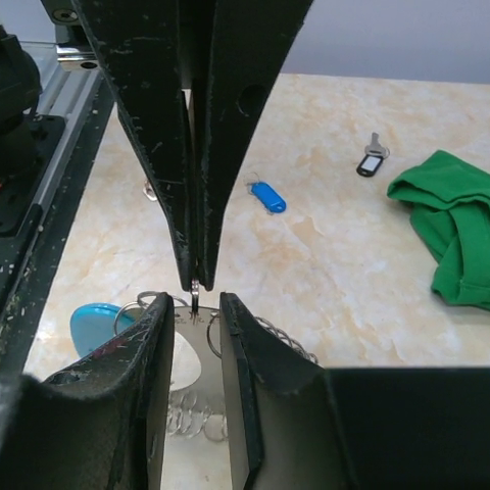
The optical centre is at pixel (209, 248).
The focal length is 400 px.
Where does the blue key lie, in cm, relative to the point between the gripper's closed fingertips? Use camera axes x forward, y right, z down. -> (29.2, 6.5, -8.1)
